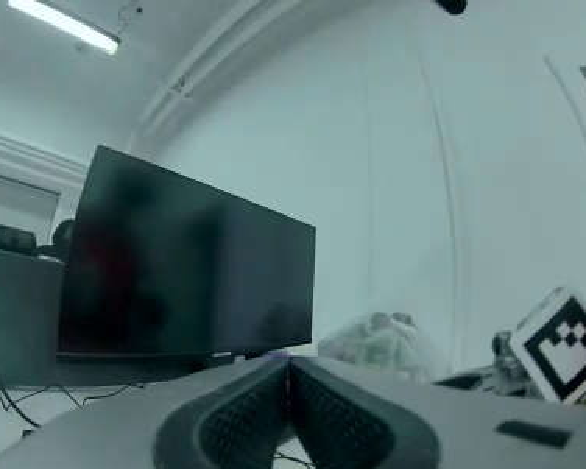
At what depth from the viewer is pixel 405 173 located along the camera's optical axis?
82.4 cm

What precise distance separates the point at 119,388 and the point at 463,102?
1.361m

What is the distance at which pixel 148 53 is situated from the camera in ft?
6.531

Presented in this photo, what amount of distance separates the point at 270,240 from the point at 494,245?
26.21 inches

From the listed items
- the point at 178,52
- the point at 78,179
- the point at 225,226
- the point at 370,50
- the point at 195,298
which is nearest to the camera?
the point at 195,298

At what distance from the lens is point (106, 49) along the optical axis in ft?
4.769

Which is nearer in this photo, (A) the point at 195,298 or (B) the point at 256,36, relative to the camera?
(A) the point at 195,298

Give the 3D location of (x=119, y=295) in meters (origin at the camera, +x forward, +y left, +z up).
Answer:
(0.328, 0.288, -0.102)

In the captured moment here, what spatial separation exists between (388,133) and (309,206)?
472mm

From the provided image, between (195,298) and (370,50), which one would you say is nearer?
(195,298)

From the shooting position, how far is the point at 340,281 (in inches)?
35.11

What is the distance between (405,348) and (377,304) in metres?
0.249

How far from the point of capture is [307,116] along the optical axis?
48.83 inches

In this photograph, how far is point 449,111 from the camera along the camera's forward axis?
753 millimetres

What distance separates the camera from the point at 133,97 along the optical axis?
7.849 ft

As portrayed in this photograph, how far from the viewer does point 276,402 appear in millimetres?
88

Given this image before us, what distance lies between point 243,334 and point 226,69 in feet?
8.684

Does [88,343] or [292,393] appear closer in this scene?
[292,393]

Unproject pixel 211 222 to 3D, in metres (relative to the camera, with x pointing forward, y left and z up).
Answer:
(0.479, 0.173, 0.027)

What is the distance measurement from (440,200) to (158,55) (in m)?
3.072

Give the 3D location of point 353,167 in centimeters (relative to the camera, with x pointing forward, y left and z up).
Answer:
(97.8, -25.9, 28.8)

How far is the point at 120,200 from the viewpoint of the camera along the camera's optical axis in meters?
0.347

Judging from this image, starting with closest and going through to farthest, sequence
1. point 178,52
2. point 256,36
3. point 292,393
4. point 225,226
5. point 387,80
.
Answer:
point 292,393 → point 225,226 → point 387,80 → point 256,36 → point 178,52
